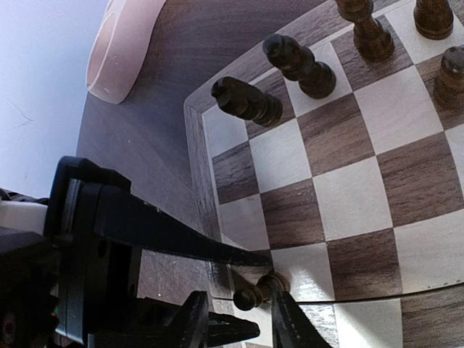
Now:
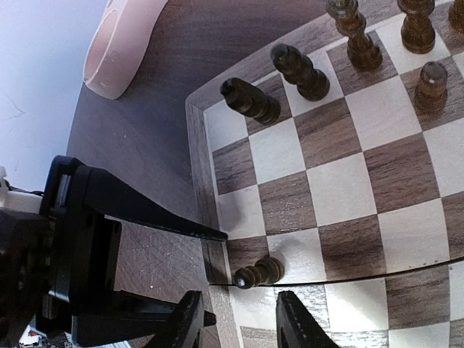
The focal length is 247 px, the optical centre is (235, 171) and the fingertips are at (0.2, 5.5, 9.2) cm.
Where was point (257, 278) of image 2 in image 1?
[258, 298]
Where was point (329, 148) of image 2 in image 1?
[337, 153]
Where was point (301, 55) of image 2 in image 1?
[301, 47]
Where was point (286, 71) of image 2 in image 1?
[283, 66]
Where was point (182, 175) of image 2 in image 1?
[185, 181]
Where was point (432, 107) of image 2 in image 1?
[455, 102]
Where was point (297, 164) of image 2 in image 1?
[302, 170]
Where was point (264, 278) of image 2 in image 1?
[267, 297]
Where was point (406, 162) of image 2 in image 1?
[426, 166]
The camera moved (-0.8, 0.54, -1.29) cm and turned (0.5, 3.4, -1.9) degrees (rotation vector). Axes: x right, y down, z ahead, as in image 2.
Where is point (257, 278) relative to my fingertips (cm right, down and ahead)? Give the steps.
In image 1: (258, 298)
Lens distortion: too large to triangulate
Depth ≈ 11.1 cm
Right of the camera ≈ 1.0 cm
Down from the camera ≈ 5.2 cm
Offset = (right, down, depth) - fingertips = (1.0, 5.2, 11.1) - (0.2, 5.5, 9.2) = (0.8, -0.3, 1.9) cm
Between the fingers? no
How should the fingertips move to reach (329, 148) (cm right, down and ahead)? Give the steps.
In image 1: (337, 153)
Lens distortion: small
Corrected for the turn = (337, 153) rotated by (-0.5, -3.4, 1.9) degrees = (321, 159)
Parallax in y = 159 - 148 = 11 px
Pixels from centre = 159 - 171 = -12 px
Depth = (focal length × move down - pixels from centre × move ahead) / parallax = (247 × 0.54 - (-12) × (-1.29)) / 11 = (133.38 - 15.48) / 11 = 117.9 / 11 = 10.7 cm
Right of the camera ≈ 4.3 cm
Down from the camera ≈ -1.0 cm
Offset = (right, down, depth) - fingertips = (4.3, -1.0, 10.7) - (0.2, 5.5, 9.2) = (4.1, -6.5, 1.5) cm
Between the fingers? no
